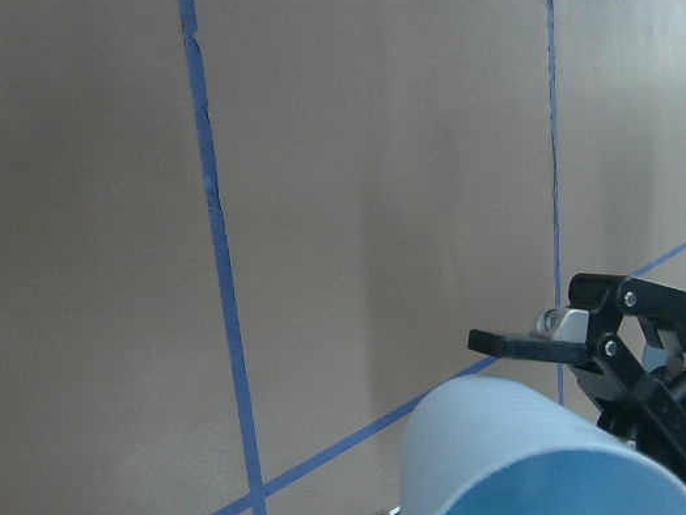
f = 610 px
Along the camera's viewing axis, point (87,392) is 330 mm out.
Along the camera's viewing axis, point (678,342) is 246 mm out.
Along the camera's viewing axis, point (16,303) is 303 mm out.
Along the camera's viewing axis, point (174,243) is 354 mm out.
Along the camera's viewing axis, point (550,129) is 609 mm out.
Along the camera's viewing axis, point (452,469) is 174 mm out.
